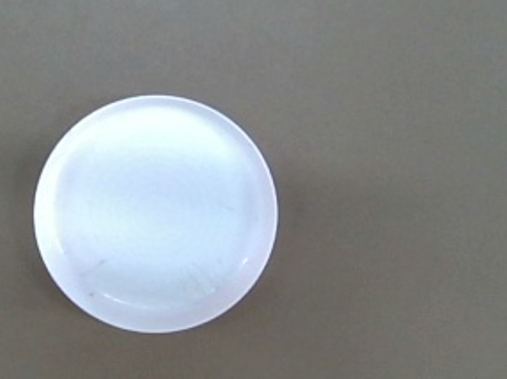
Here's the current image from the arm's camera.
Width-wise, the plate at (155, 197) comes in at 19 cm.
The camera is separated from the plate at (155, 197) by 53 cm.
